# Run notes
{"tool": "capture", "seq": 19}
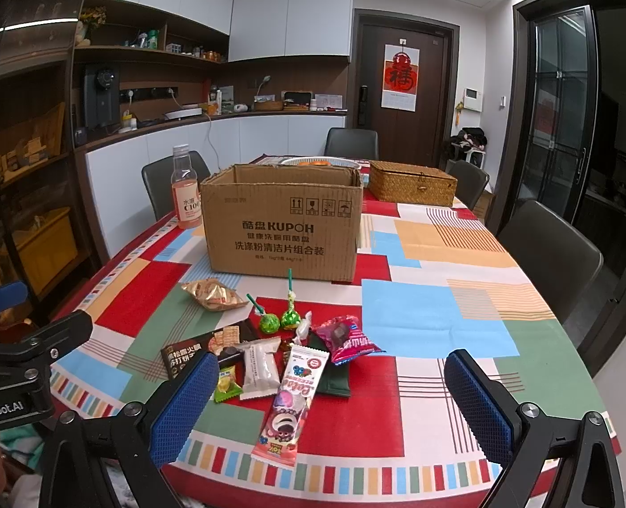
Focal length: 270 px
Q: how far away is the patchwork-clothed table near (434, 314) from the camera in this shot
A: 0.353 m
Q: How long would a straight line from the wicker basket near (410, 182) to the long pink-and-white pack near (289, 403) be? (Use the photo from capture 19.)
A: 0.685 m
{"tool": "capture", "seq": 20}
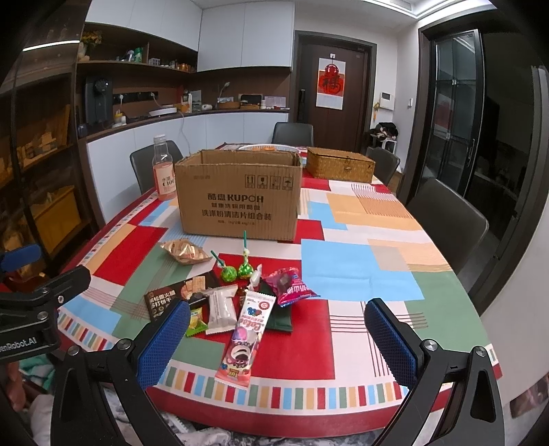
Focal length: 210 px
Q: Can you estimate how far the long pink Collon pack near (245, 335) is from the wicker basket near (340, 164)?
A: 0.682 m
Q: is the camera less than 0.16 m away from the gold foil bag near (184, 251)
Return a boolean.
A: False
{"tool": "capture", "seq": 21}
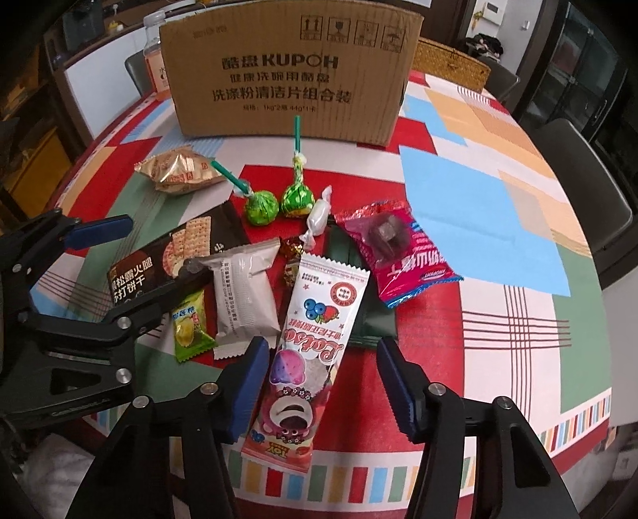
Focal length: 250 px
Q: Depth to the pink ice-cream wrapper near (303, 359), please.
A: 0.120 m
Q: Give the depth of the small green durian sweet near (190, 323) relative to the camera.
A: 0.127 m
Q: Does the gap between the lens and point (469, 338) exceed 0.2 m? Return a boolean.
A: False
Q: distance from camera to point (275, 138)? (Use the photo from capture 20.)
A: 1.804 m
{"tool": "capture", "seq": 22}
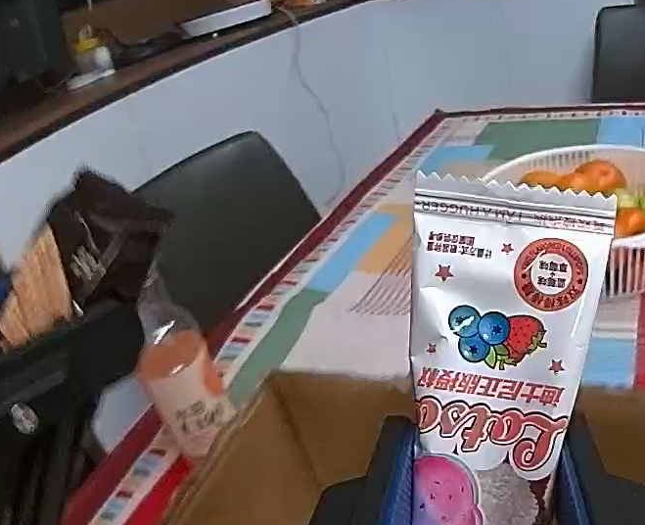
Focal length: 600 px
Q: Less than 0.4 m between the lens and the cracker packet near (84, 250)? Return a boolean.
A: True
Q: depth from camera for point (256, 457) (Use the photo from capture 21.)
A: 0.108 m
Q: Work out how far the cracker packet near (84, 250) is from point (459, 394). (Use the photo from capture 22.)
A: 0.098 m
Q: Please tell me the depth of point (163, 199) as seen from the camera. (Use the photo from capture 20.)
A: 0.559 m
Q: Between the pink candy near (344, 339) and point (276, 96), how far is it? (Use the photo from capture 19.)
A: 2.495 m
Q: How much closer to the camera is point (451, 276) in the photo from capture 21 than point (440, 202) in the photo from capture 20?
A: 0.434 m
